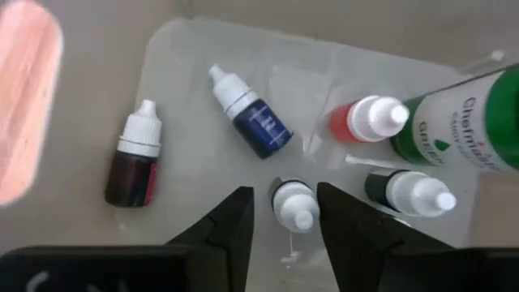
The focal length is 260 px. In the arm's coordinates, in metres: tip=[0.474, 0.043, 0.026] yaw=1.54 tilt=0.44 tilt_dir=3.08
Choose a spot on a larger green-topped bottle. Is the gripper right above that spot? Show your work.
Larger green-topped bottle: pixel (462, 125)
Spot straight below the gripper: (286, 191)
Gap right in the picture ≈ 0.054 m
Gap up in the picture ≈ 0.024 m
Picture right, in the arm's axes = (cos(yaw), sin(yaw)) = (cos(1.54), sin(1.54)) = (0.031, 1.000)
Picture up, in the arm's axes = (-sin(yaw), cos(yaw)) = (-1.000, 0.031)
Move = gap right × picture right + gap up × picture up = 0.054 × (0.031, 1.000) + 0.024 × (-1.000, 0.031) = (-0.022, 0.055) m
Goal = tip + move = (0.474, 0.043) + (-0.022, 0.055) = (0.452, 0.098) m
Length of the move = √((-0.022)² + 0.055²) = 0.059 m
Lined up (within 0.02 m)? 0.059 ≥ 0.02, so no
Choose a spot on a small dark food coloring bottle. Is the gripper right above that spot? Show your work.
Small dark food coloring bottle: pixel (128, 191)
Spot straight below the gripper: (286, 191)
Gap right in the picture ≈ -0.069 m
Gap up in the picture ≈ -0.001 m
Picture right, in the arm's axes = (cos(yaw), sin(yaw)) = (cos(1.54), sin(1.54)) = (0.031, 1.000)
Picture up, in the arm's axes = (-sin(yaw), cos(yaw)) = (-1.000, 0.031)
Move = gap right × picture right + gap up × picture up = -0.069 × (0.031, 1.000) + (-0.001) × (-1.000, 0.031) = (-0.001, -0.069) m
Goal = tip + move = (0.474, 0.043) + (-0.001, -0.069) = (0.473, -0.026) m
Length of the move = √((-0.001)² + (-0.069)²) = 0.069 m
Lined up (within 0.02 m)? 0.069 ≥ 0.02, so no
